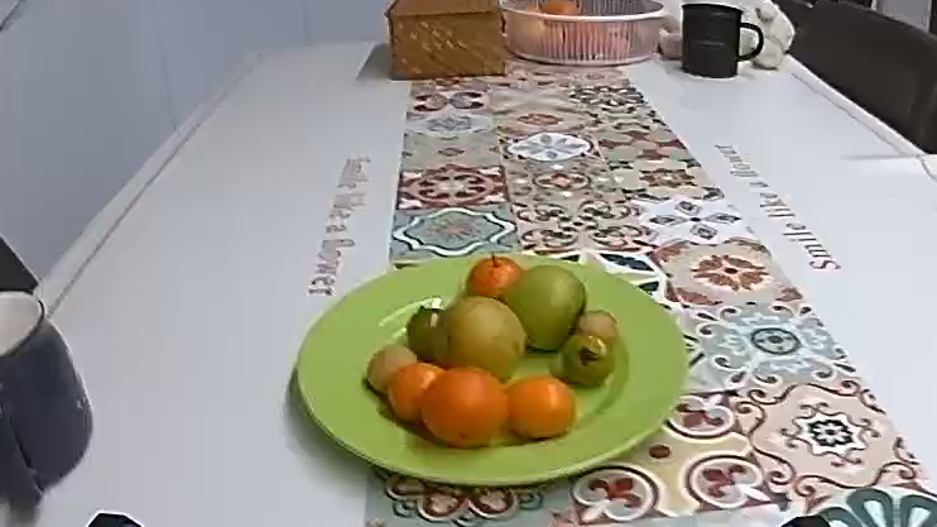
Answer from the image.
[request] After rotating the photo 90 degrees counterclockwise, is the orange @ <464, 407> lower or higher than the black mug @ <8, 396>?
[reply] higher
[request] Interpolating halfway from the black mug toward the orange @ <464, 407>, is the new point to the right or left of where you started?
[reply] right
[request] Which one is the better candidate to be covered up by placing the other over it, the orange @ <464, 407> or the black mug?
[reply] the orange
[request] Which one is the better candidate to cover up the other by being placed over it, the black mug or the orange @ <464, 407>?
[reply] the black mug
